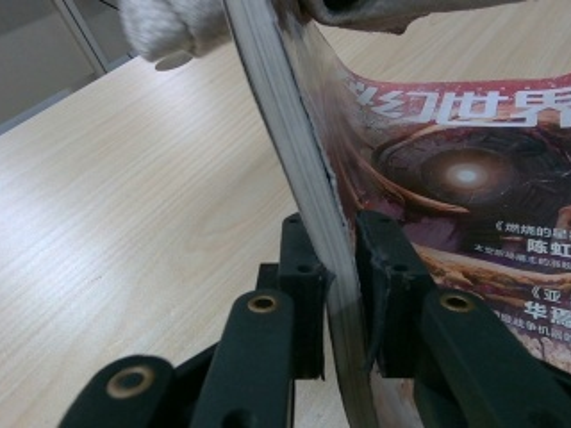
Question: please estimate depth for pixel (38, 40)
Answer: Approximately 1777 mm

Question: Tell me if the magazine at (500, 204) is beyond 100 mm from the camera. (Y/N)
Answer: Y

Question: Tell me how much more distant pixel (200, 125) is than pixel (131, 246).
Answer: Approximately 93 mm

